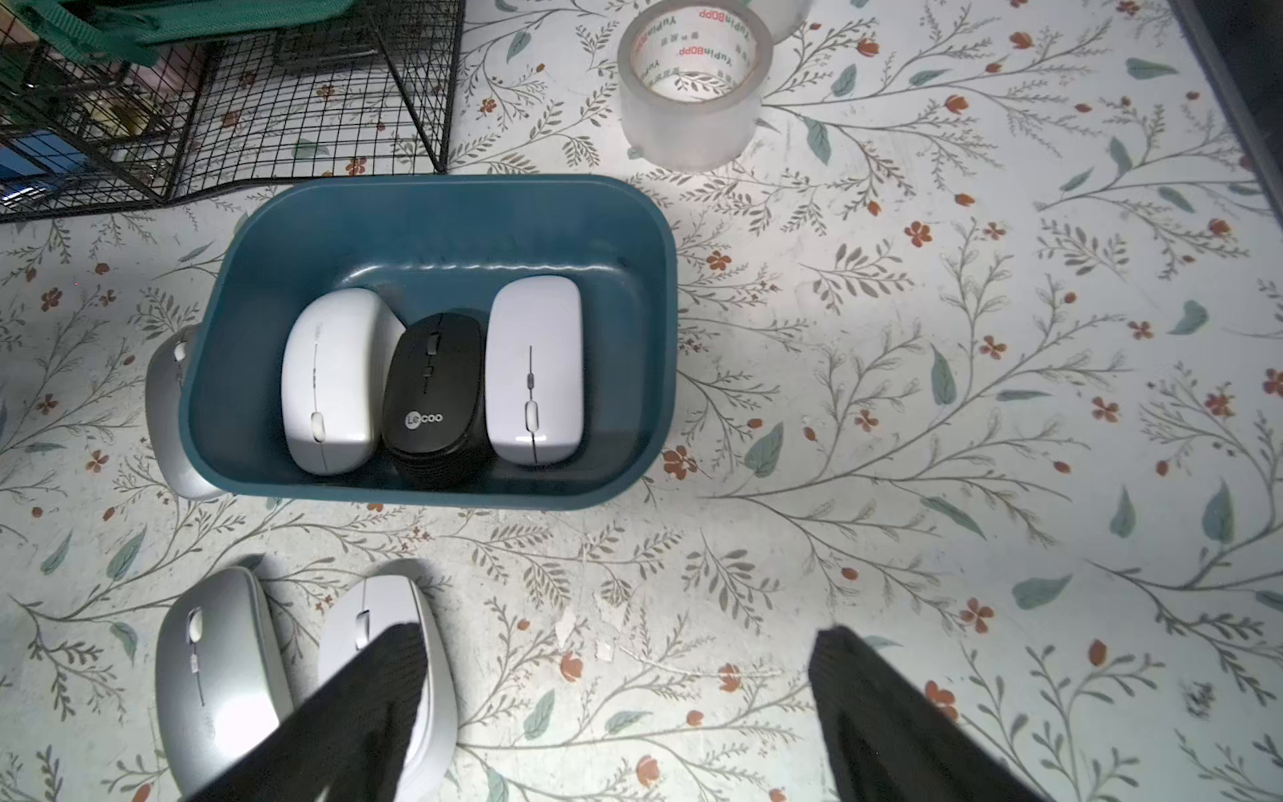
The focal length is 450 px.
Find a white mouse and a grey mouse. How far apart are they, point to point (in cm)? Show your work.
White mouse: at (345, 332), depth ≈ 26.1 cm
Grey mouse: at (224, 700), depth ≈ 22.0 cm
Gap across the image ≈ 17.7 cm
Depth gap = 26.1 − 22.0 = 4.1 cm
Distance = √(gap across the image² + depth gap²) = √(17.7² + 4.1²) = 18.2 cm
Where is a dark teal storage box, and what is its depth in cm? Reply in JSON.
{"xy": [430, 240], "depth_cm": 28.6}
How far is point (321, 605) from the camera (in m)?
0.253
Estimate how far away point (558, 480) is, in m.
0.256
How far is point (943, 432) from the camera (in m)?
0.253
